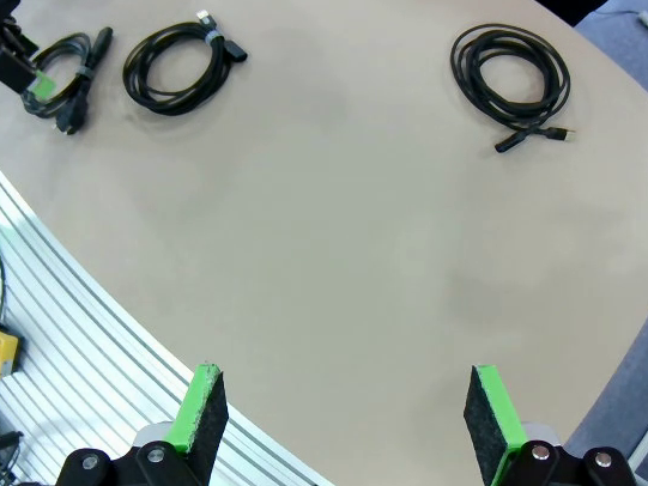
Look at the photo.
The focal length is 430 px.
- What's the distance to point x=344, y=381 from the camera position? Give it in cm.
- approximately 41.4 centimetres
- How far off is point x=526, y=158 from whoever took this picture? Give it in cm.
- approximately 42.3 centimetres
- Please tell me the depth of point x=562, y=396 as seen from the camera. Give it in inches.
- approximately 15.4 inches
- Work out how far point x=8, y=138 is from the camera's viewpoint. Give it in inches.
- approximately 19.2 inches
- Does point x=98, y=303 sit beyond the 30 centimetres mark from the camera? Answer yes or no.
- yes
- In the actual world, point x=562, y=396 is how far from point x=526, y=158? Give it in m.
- approximately 0.256 metres
